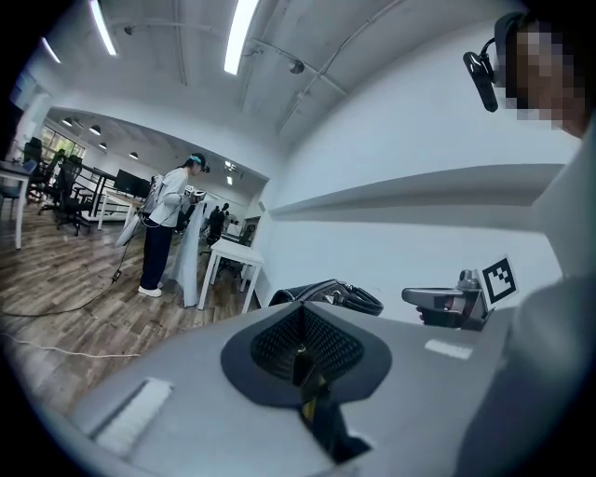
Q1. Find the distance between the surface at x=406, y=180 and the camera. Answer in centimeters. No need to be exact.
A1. 52cm, roughly.

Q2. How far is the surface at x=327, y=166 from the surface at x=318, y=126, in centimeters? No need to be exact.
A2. approx 123cm

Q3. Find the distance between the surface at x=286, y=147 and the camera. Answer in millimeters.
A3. The surface at x=286, y=147 sits about 2738mm away.

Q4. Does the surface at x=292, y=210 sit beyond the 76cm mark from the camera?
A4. yes

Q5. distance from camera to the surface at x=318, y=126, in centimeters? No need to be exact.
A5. Maybe 183cm.

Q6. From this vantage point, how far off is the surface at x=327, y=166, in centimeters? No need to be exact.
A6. 119cm.

